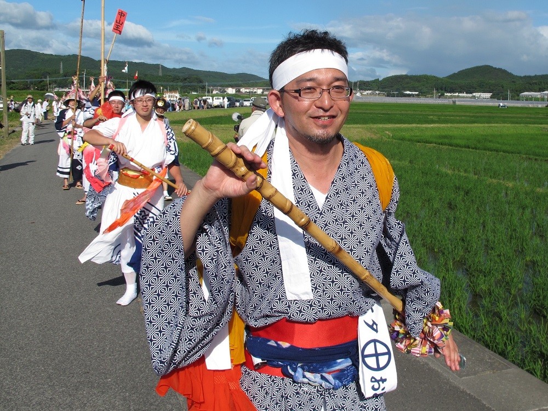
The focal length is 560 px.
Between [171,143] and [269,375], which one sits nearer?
[269,375]

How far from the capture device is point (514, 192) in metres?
9.89

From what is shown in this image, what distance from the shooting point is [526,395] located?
3.21 meters

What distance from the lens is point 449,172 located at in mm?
12953

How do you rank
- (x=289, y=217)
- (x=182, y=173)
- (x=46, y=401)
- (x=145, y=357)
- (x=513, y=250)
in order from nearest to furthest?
(x=289, y=217) < (x=46, y=401) < (x=145, y=357) < (x=513, y=250) < (x=182, y=173)

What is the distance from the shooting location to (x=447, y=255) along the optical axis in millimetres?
6055

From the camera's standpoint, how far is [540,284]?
4.93 m

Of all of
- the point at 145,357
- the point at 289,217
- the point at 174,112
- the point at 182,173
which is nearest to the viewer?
the point at 289,217

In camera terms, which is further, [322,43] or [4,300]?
[4,300]

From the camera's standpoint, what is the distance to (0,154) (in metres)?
18.0

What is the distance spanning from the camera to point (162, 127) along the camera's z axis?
17.4ft

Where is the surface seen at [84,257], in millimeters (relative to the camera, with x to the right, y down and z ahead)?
(-1643, 449, 4898)

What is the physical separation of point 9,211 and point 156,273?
8213 millimetres

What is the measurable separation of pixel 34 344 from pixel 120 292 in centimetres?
128

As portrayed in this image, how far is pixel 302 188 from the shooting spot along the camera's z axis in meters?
1.98

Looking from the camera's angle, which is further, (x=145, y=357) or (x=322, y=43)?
(x=145, y=357)

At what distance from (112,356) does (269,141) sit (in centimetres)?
261

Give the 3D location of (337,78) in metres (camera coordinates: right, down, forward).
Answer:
(0.23, -0.45, 2.01)

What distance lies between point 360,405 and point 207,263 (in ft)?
2.53

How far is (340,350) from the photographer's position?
2002mm

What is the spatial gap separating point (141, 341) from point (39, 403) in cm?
100

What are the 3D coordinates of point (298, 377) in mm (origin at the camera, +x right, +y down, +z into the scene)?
(84, 595, 1953)

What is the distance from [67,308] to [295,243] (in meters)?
3.62
